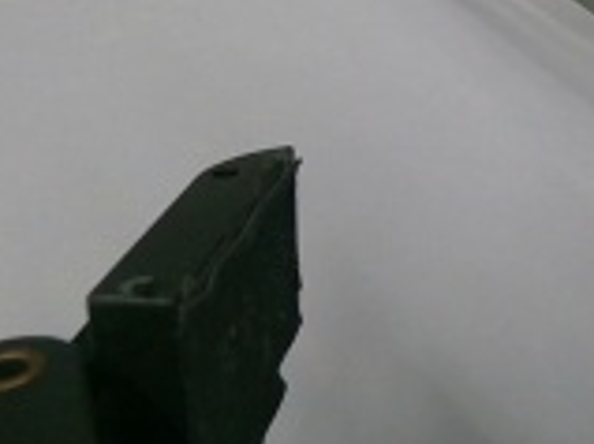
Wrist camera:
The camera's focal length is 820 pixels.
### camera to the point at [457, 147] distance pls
18 centimeters

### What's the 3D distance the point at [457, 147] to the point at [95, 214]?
8 centimeters

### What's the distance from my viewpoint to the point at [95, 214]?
17 centimeters

